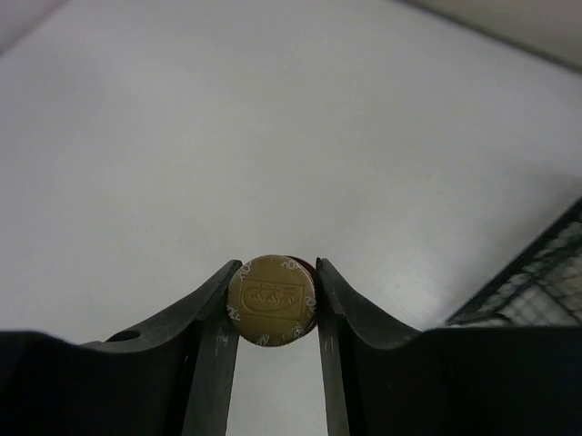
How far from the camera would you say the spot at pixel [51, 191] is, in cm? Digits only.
41.6
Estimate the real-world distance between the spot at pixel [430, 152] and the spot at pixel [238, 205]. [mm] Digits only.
217
